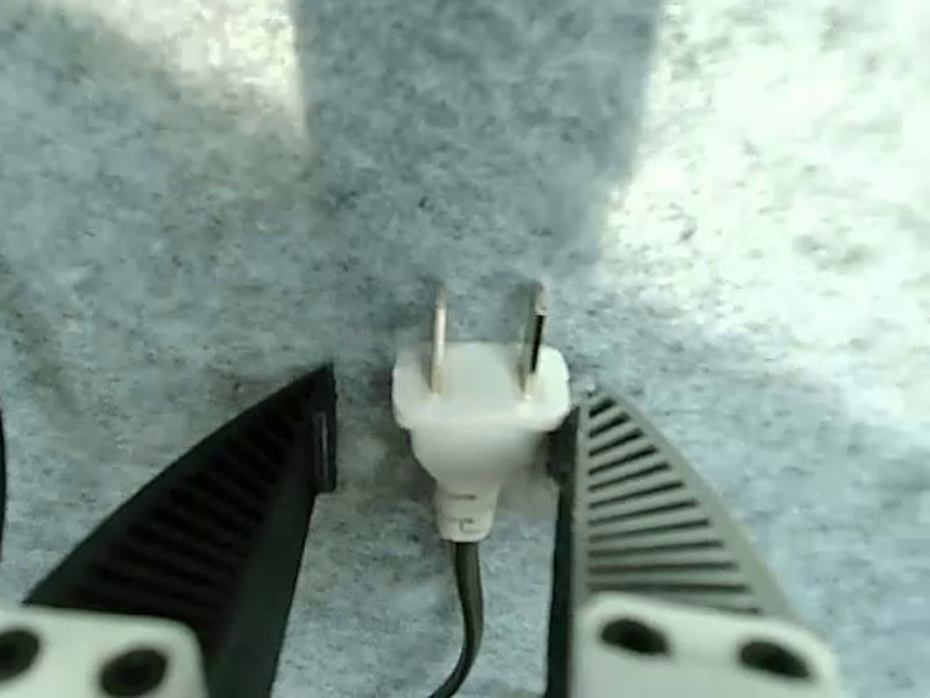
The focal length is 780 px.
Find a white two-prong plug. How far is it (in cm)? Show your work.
Position in the image: (477, 404)
Opposite edges: (409, 431), (566, 382)
Apparent size = √((566 − 409)² + (431 − 382)²) = 164 px
Real size ≈ 2.5 cm
Distance = focal length × real size ÷ apparent size = 780 × 2.5 ÷ 164 = 11.9 cm
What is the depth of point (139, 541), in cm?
9.2
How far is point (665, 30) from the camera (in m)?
0.093
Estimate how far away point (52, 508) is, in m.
0.172
